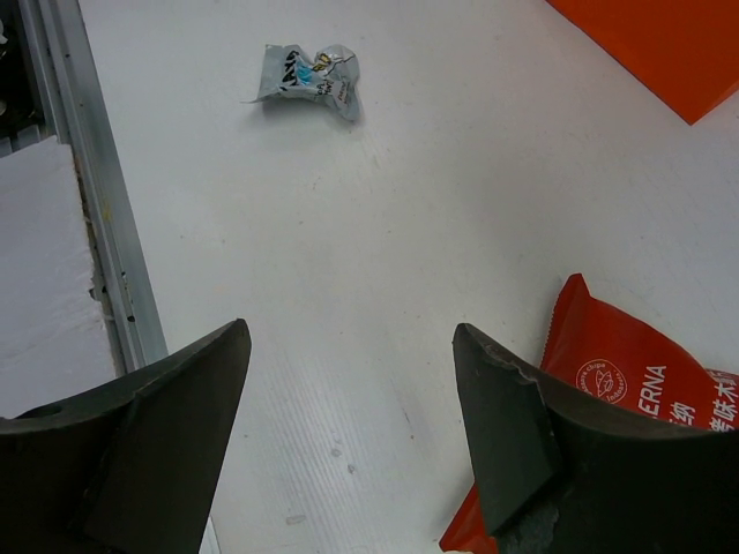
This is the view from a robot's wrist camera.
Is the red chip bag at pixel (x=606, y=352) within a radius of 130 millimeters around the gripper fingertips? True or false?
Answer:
False.
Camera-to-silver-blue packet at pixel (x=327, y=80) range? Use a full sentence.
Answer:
The depth of the silver-blue packet at pixel (x=327, y=80) is 370 millimeters.
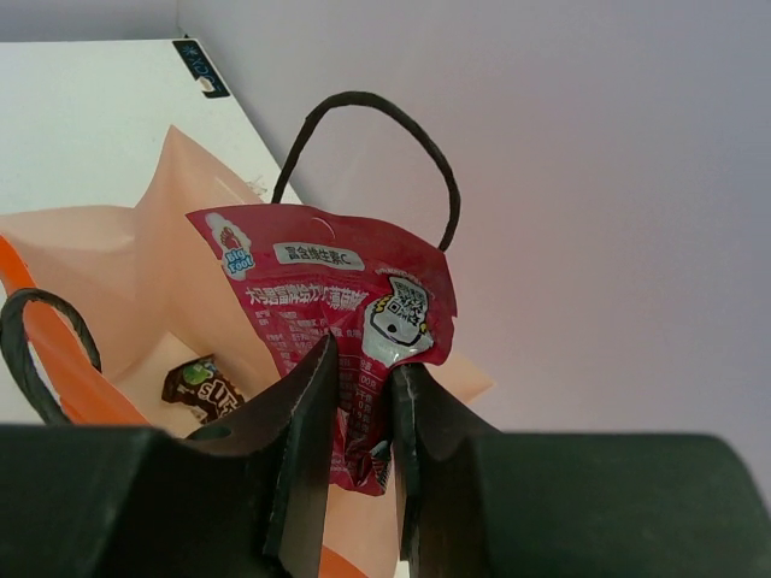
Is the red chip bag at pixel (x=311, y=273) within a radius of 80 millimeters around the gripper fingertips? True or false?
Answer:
True.
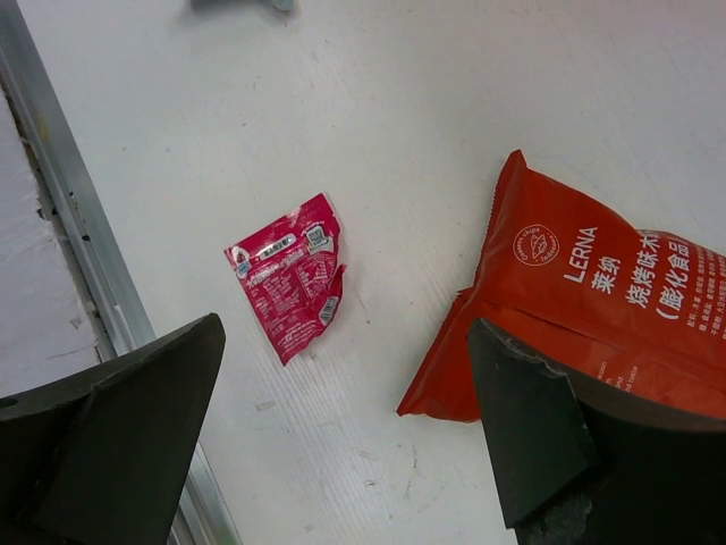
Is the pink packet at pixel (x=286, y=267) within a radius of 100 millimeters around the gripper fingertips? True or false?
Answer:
False.
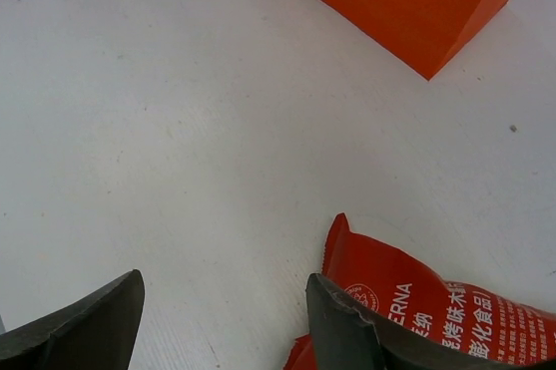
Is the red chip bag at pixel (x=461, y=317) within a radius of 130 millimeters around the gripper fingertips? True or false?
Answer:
False.
